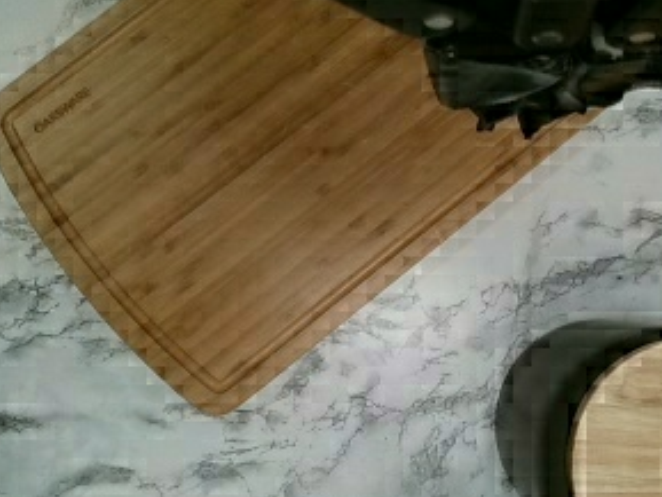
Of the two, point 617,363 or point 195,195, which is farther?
point 195,195

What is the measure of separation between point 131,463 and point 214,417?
69 millimetres

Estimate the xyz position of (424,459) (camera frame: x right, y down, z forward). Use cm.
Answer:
(7.2, 16.1, 53.7)

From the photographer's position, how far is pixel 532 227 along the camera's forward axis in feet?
1.791

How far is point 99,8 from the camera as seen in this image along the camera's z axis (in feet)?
1.864

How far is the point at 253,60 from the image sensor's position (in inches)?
21.36

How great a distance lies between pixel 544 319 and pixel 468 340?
0.062 metres

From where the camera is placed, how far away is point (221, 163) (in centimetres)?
53.8

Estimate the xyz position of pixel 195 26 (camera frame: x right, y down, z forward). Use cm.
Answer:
(-10.2, -16.8, 54.6)

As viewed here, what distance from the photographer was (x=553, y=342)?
20.19 inches

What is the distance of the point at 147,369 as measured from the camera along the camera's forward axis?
1.800 feet

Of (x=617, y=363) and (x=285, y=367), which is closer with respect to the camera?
(x=617, y=363)

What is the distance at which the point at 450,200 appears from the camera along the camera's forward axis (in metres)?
0.534

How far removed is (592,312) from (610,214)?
3.13 inches

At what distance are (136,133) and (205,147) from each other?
0.052 meters

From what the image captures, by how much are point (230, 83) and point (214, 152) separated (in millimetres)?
54

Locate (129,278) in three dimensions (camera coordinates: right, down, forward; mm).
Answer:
(-148, 22, 535)

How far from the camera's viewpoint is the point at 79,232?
53.9 centimetres

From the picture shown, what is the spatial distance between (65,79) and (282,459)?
0.330 m

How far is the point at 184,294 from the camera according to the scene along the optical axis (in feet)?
1.750
